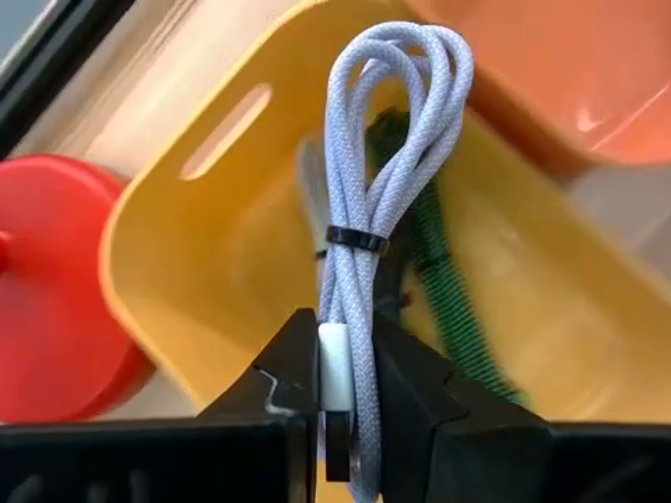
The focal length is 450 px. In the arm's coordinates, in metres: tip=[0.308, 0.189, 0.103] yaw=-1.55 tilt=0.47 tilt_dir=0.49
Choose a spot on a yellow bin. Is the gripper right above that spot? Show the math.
Yellow bin: pixel (618, 354)
Spot straight below the gripper: (382, 309)
Offset right in the image ≈ 0.099 m
Offset up in the image ≈ -0.018 m
Image right, in the arm's axes = (cos(yaw), sin(yaw)) = (cos(-1.55), sin(-1.55)) = (0.021, -1.000)
Image up, in the arm's axes = (-sin(yaw), cos(yaw)) = (1.000, 0.021)
Move = offset right · image right + offset up · image up = 0.099 · (0.021, -1.000) + (-0.018) · (1.000, 0.021) = (-0.016, -0.099) m
Goal = tip + move = (0.308, 0.189) + (-0.016, -0.099) = (0.292, 0.090) m
Distance to move = √((-0.016)² + (-0.099)²) = 0.100 m
Lined up (within 0.02 m)? 0.100 ≥ 0.02, so no
